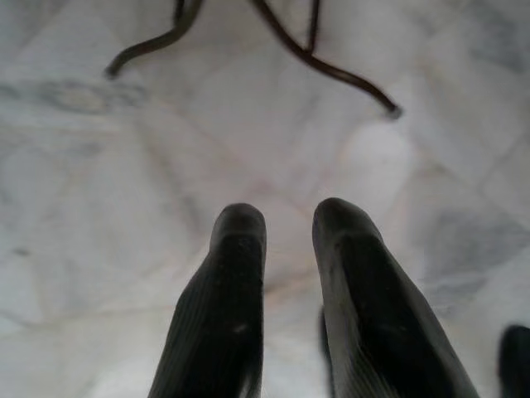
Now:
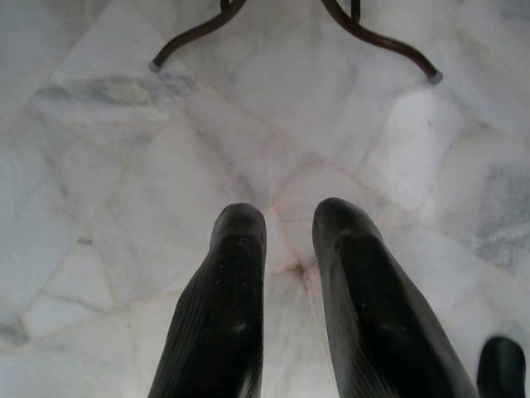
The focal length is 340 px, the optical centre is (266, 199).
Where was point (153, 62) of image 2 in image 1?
[108, 69]
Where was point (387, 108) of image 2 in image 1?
[344, 140]
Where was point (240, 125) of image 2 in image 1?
[193, 144]
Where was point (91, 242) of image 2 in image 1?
[26, 253]
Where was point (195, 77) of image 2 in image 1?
[152, 89]
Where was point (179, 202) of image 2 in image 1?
[122, 220]
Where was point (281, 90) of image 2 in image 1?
[238, 111]
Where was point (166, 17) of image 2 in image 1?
[128, 22]
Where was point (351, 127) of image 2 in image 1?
[306, 156]
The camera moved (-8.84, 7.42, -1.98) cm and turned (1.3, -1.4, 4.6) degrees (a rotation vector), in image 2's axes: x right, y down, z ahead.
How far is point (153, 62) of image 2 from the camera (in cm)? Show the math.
Same point in image 1: (108, 69)
Lens distortion: small
Corrected for the turn = (108, 69) rotated by (-1.3, 1.4, -4.6) degrees = (110, 92)
Shift in x = 110 - 153 = -43 px
Pixels from centre = 110 - 266 = -156 px
Depth = (focal length · move right - pixels from centre · move ahead) / shift = (340 · (-8.84) - (-156) · (-1.98)) / (-43) = (-3005.6 - 308.88) / (-43) = -3314.48 / (-43) = 77.1 cm
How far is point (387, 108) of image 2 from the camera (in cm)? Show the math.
Same point in image 1: (344, 140)
Lens distortion: small
Corrected for the turn = (344, 140) rotated by (-1.3, 1.4, -4.6) degrees = (348, 141)
Shift in x = 348 - 387 = -39 px
Pixels from centre = 348 - 266 = 82 px
Depth = (focal length · move right - pixels from centre · move ahead) / shift = (340 · (-8.84) - 82 · (-1.98)) / (-39) = (-3005.6 - (-162.36)) / (-39) = -2843.24 / (-39) = 72.9 cm
